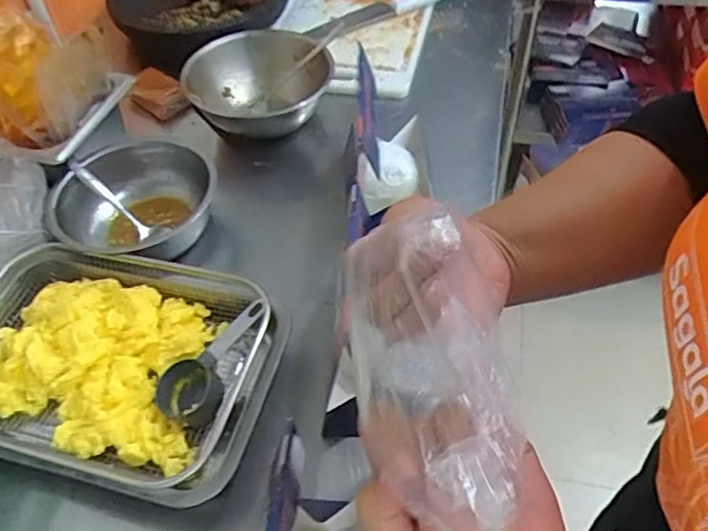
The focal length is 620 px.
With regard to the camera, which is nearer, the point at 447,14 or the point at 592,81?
the point at 447,14

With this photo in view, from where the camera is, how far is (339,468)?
0.546 m

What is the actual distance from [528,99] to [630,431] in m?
0.811

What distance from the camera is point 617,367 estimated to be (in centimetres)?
150.9

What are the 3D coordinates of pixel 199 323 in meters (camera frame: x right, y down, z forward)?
(-0.155, 0.058, 0.617)

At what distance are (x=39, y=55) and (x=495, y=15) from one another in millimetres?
708

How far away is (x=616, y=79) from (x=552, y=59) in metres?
0.184

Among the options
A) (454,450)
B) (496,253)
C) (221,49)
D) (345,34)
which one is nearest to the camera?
(454,450)

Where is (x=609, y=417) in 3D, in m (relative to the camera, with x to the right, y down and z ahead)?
(0.614, 0.365, 1.478)

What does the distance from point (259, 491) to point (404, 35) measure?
0.723m

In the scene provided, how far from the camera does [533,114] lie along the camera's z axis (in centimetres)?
140.5

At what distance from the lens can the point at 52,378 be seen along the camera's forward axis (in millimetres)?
581

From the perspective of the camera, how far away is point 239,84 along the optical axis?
883mm

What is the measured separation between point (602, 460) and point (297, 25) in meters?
1.173

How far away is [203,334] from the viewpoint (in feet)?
2.010

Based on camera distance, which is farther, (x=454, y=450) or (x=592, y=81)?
(x=592, y=81)

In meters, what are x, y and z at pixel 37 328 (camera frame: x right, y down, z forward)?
(-0.317, 0.063, 0.616)

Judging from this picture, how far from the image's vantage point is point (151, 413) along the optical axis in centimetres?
55.0

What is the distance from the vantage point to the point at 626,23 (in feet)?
5.721

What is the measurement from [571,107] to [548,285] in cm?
106.7

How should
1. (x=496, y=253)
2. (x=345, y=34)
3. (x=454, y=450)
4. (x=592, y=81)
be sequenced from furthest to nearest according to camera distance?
(x=592, y=81) > (x=345, y=34) > (x=496, y=253) > (x=454, y=450)

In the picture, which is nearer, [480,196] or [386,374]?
[386,374]

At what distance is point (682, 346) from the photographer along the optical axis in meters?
0.297
